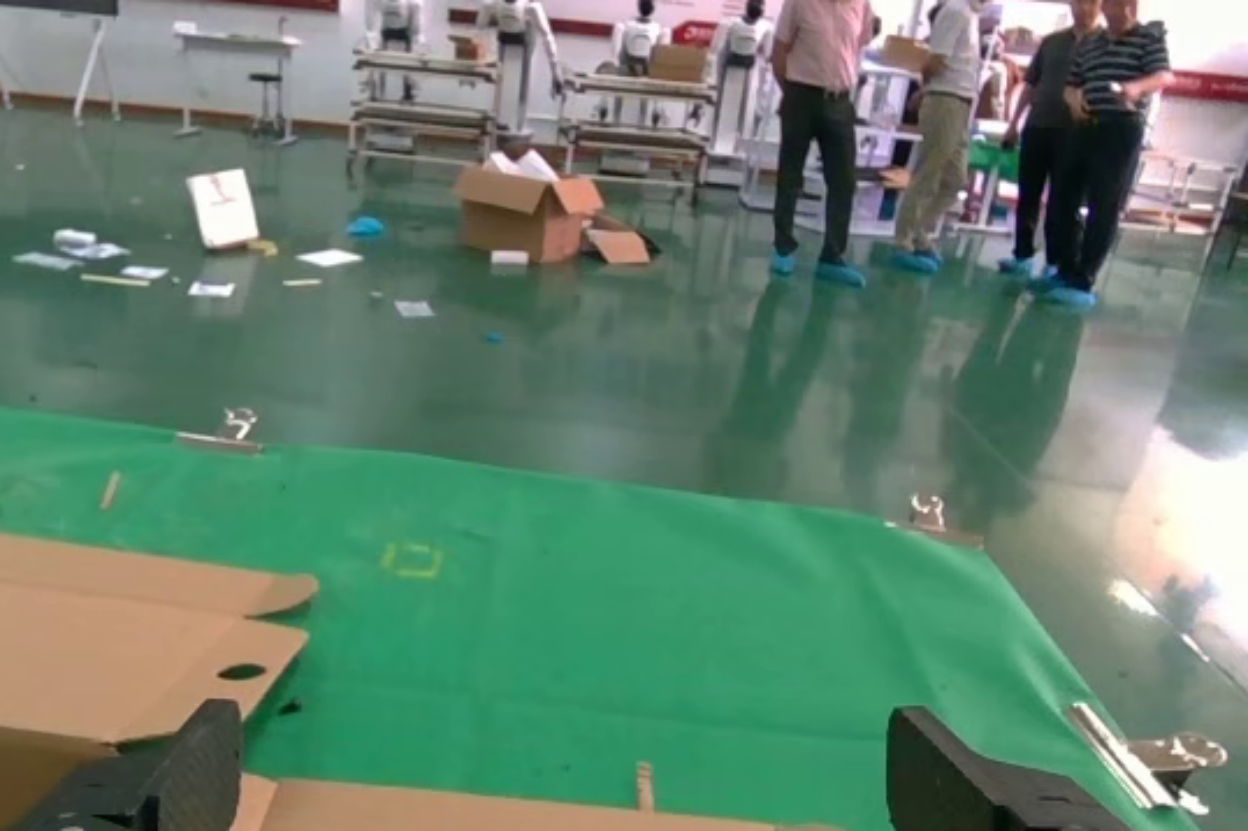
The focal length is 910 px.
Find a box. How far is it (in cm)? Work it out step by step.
Position in the image: (509, 214)
Endpoints: (462, 208), (582, 222)
Apparent span = sqrt((582 - 462)^2 + (222 - 208)^2) = 121 px
Physical span ≈ 58.3 cm
Distance = focal length * physical span / apparent span = 910 * 58.3 / 121 = 438.5 cm
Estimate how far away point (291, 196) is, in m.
5.109
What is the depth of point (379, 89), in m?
6.133
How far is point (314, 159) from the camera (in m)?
6.058
